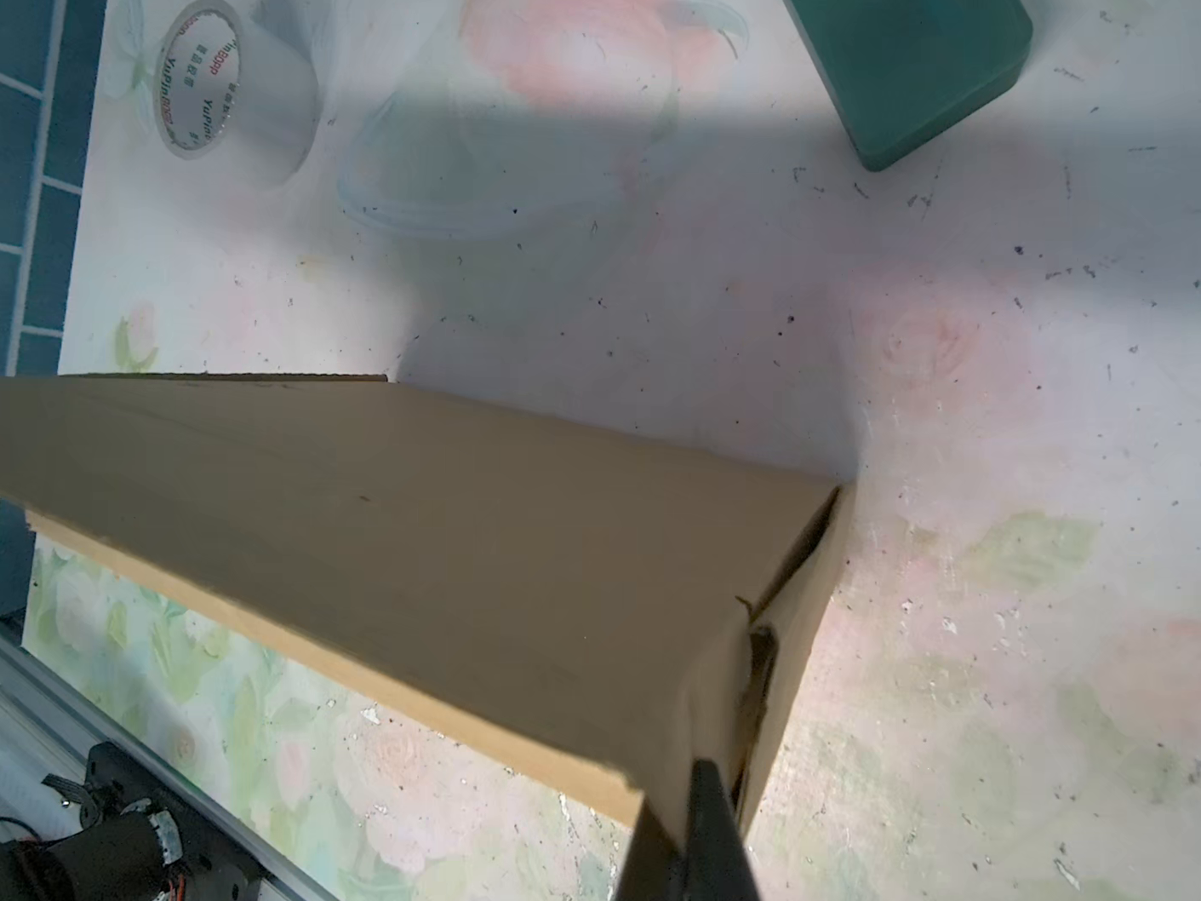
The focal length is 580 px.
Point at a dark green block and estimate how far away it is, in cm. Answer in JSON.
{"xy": [916, 28], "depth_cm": 23.0}
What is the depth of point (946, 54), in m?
0.23
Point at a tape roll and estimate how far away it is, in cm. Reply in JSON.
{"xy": [235, 92], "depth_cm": 34.3}
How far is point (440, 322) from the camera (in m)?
0.35
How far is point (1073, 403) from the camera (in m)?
0.23
